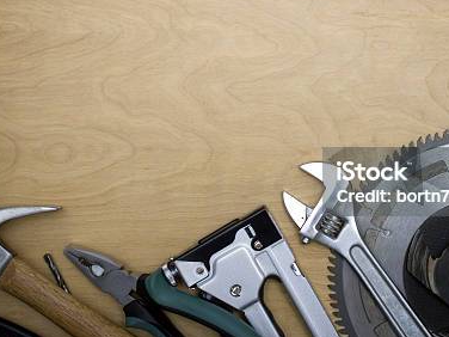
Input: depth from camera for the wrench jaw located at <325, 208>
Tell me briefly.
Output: Estimated at 718 mm.
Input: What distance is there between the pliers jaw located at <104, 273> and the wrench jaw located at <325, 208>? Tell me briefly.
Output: Straight line: 190 mm.
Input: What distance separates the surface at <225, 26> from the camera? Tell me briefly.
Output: Approximately 716 mm.
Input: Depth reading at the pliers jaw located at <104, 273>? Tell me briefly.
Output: Depth: 709 mm.
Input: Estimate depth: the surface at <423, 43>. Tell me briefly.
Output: Somewhere near 721 mm.
